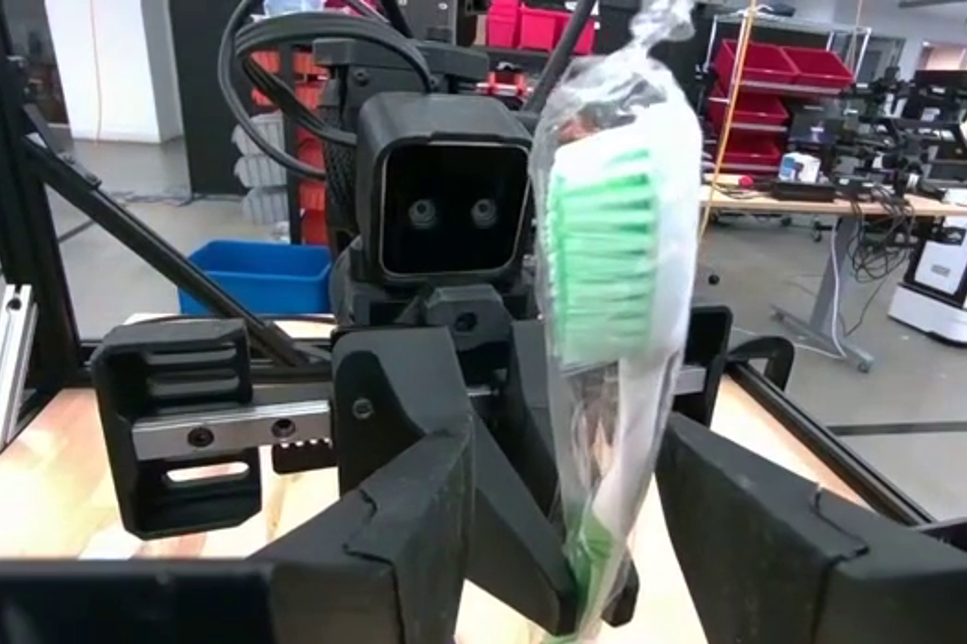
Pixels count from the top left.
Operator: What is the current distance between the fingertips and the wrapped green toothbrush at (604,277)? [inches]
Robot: 1.5 in.
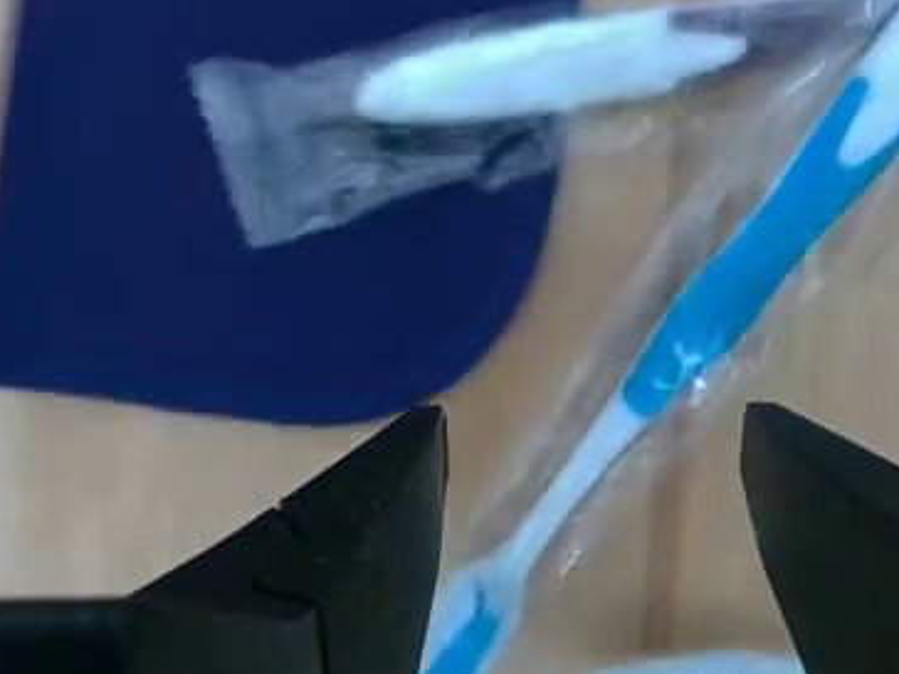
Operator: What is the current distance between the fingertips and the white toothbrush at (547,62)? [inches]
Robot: 2.3 in.
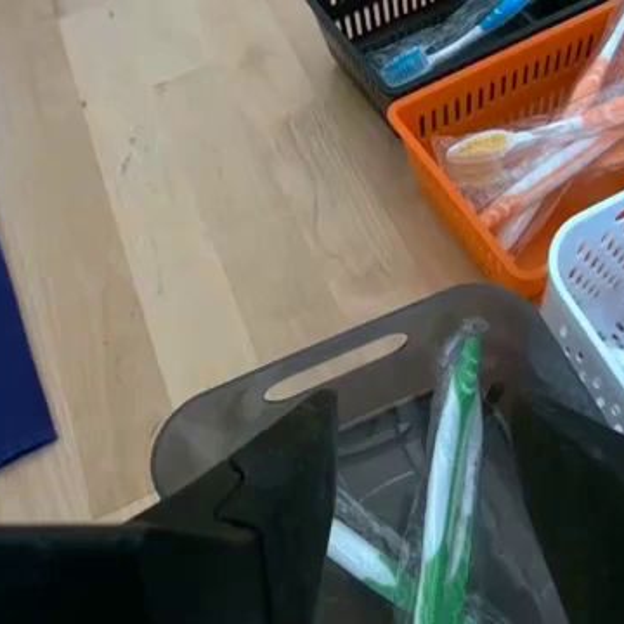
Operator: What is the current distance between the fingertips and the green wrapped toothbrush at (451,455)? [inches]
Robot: 4.4 in.
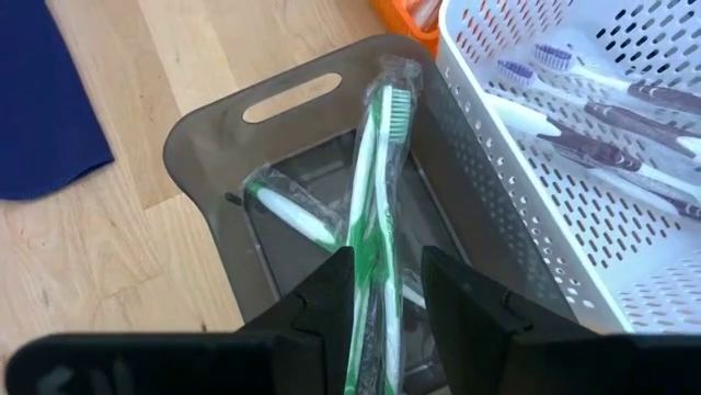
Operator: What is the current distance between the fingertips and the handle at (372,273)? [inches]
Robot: 3.9 in.
